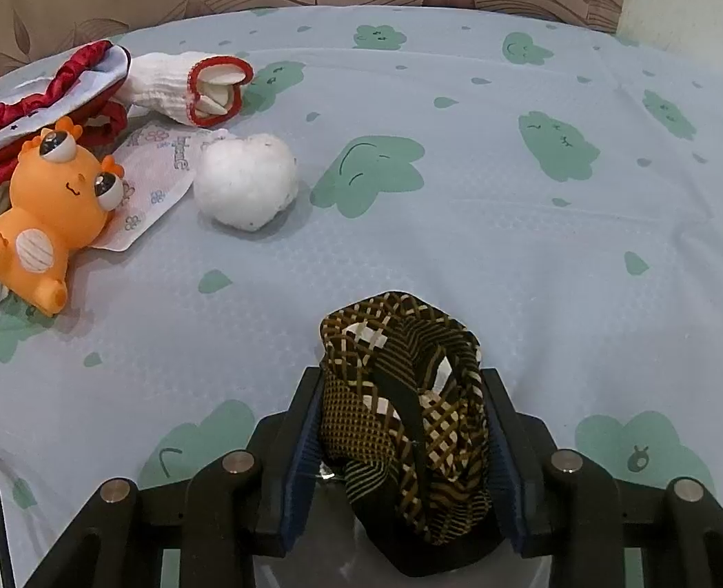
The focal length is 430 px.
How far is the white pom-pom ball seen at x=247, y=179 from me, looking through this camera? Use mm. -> 152 mm
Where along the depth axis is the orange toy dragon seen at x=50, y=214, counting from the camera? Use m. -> 0.135 m
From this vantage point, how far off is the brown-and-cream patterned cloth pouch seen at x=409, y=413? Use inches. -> 3.8 in
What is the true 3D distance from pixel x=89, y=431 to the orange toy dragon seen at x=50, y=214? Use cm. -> 8.5 cm
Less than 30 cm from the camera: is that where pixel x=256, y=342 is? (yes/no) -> yes
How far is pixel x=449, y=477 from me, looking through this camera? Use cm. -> 8.7 cm
